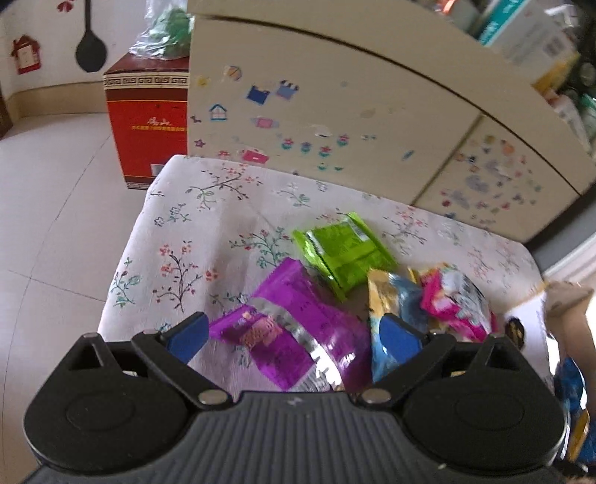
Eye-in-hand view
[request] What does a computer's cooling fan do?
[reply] It moves air over hot parts such as the processor so they don't overheat.
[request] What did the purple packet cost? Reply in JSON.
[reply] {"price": null, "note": "can't tell from the photo"}
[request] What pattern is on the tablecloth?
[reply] It has a pattern of small flowers and leafy sprigs on a pale background.
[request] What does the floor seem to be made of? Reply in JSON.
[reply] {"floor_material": "tile"}
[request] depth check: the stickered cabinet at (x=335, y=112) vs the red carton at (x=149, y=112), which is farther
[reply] red carton
